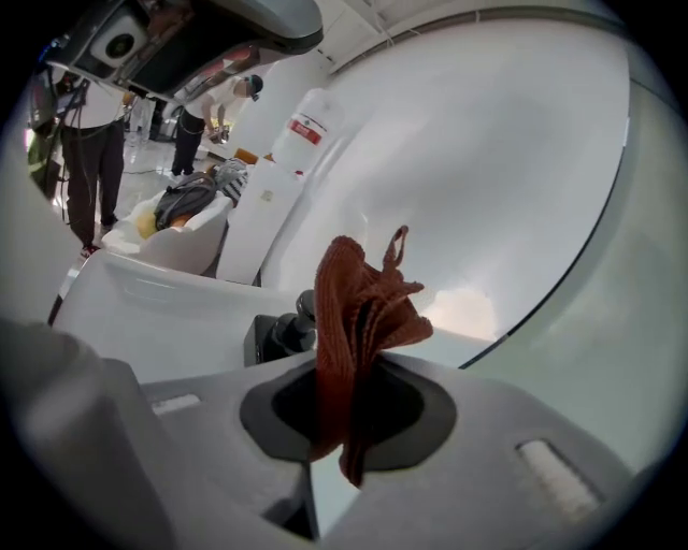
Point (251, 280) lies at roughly 114.1 cm from the camera.
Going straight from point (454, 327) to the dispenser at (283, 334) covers 28.8 cm.
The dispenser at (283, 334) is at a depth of 14.7 cm.
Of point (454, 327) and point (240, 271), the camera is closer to point (454, 327).
